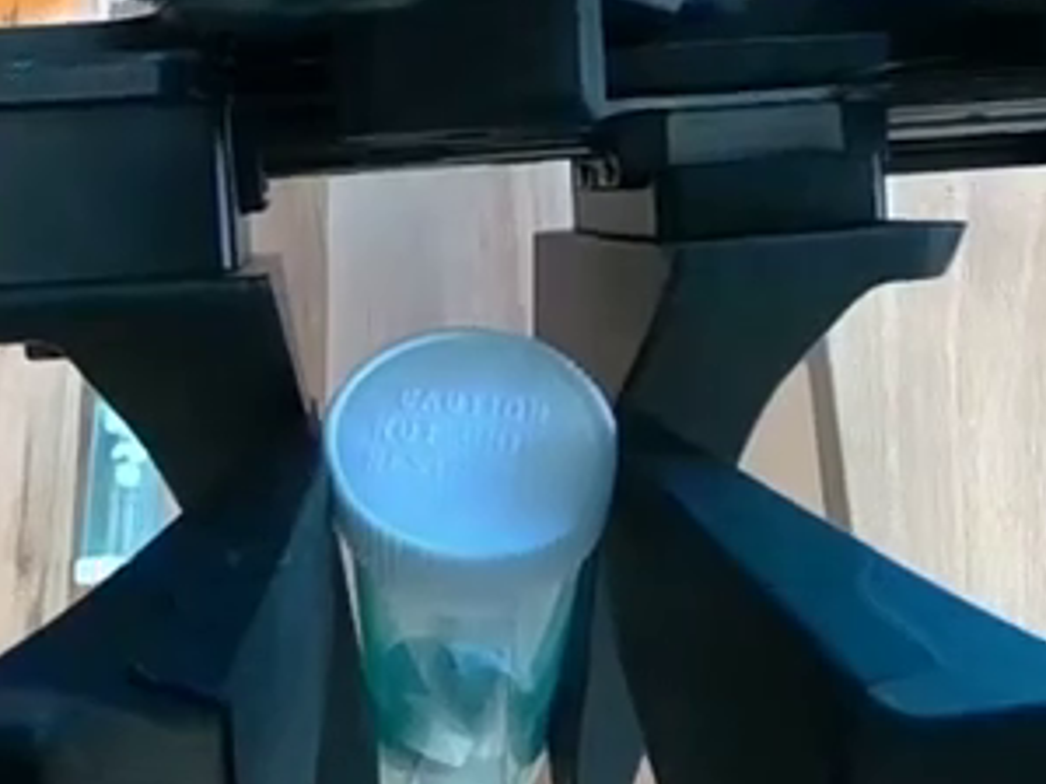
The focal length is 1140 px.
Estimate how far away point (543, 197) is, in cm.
43.9
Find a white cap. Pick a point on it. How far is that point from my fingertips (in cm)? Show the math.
Where the fingertips would meet: pixel (479, 460), depth ≈ 10.9 cm
White cap: pixel (467, 425), depth ≈ 9.8 cm
Ahead = object depth − fingertip depth = 9.8 − 10.9 = -1.1 cm
Right of the fingertips ≈ -0.2 cm
Down from the fingertips ≈ -0.5 cm
Distance = √(ahead² + right² + down²) = √((-1.1)² + (-0.2)² + (-0.5)²) = 1.2 cm
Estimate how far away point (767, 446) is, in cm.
26.7
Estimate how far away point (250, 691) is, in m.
0.064
